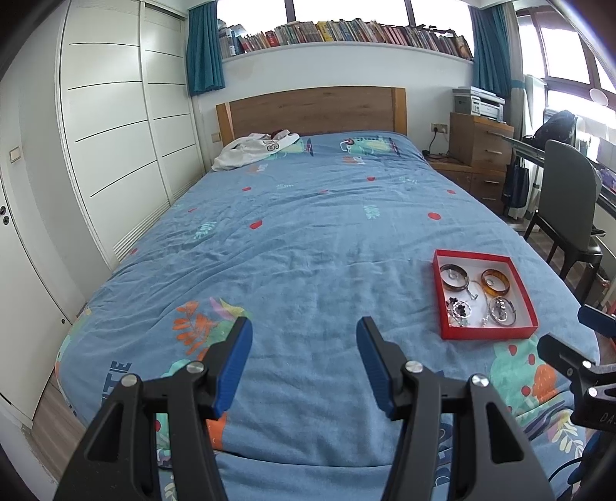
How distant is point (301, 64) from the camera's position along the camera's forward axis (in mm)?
1427

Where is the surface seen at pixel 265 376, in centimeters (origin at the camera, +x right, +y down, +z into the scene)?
(-5.9, 17.6, 32.3)

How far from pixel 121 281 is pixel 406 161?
149.8cm

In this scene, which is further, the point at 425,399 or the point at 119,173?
the point at 119,173

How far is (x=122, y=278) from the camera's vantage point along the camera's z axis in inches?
23.20

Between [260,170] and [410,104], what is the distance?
4.687ft

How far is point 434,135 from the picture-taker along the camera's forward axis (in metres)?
1.664

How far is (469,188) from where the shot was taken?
4.997 ft

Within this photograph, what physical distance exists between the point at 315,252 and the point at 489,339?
412 mm

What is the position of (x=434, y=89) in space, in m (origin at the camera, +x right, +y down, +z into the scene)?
(1.112, -1.464, 1.411)

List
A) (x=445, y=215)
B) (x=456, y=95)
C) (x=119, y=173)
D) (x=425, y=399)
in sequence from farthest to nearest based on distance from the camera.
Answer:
1. (x=456, y=95)
2. (x=119, y=173)
3. (x=445, y=215)
4. (x=425, y=399)

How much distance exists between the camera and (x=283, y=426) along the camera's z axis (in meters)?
0.258

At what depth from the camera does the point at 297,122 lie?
1.670m

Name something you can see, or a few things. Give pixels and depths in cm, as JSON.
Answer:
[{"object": "red box", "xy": [442, 287], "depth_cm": 37.4}]

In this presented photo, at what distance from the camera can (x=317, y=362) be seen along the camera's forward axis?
13.18 inches

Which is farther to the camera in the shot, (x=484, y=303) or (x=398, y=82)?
(x=398, y=82)

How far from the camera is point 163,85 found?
1.162 metres

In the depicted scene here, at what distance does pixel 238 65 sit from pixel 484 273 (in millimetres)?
2172
